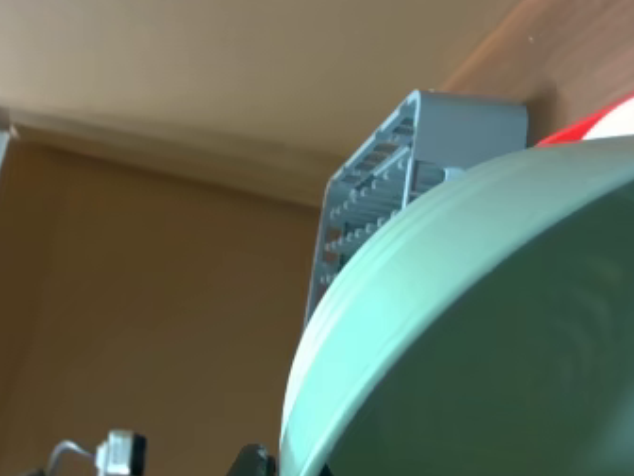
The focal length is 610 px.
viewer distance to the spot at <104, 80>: 901 millimeters
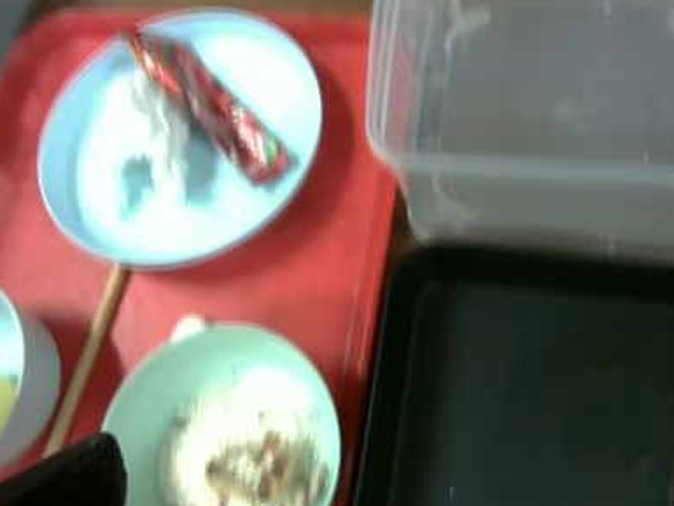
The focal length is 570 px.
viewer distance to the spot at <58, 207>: 368 millimeters
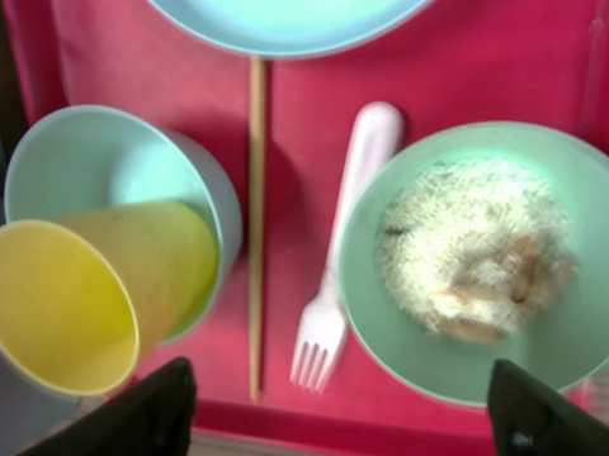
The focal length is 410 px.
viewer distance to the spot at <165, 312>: 174 millimeters
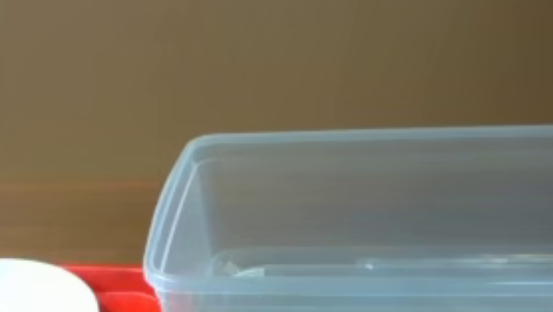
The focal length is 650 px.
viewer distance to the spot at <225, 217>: 446 millimeters
